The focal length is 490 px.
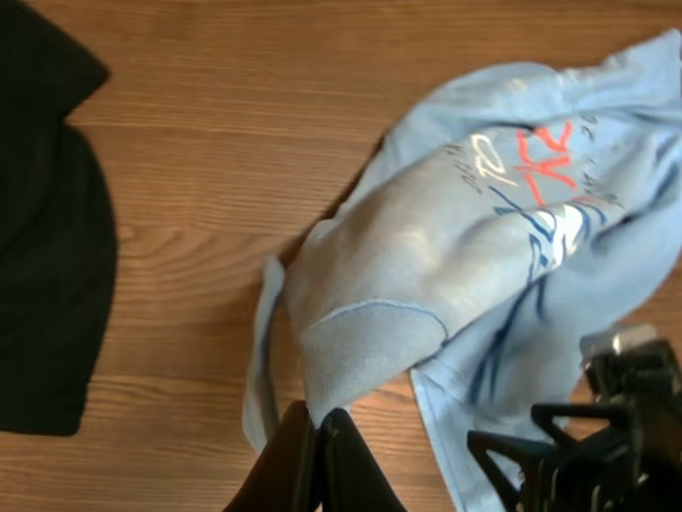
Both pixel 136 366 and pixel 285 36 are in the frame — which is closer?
pixel 136 366

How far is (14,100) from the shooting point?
1.287 ft

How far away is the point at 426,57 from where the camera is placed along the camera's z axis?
45.5 centimetres

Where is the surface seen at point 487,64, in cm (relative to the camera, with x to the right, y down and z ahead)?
(13.8, -18.0, 46.2)

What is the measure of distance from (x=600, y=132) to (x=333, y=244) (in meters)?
0.259

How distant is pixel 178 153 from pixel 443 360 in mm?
286

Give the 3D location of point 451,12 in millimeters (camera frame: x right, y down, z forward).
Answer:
(105, -232, 463)

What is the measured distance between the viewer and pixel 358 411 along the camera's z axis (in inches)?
16.04

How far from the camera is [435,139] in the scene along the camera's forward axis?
42.8 cm

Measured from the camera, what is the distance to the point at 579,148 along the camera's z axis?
425mm

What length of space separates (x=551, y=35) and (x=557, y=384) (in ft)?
1.079

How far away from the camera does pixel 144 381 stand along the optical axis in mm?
388

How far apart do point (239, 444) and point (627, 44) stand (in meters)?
0.523

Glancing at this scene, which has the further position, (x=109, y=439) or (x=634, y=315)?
(x=634, y=315)

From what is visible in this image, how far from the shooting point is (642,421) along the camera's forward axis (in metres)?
0.264

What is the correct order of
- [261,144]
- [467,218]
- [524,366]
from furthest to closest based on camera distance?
[261,144]
[524,366]
[467,218]

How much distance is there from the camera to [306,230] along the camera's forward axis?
1.379ft
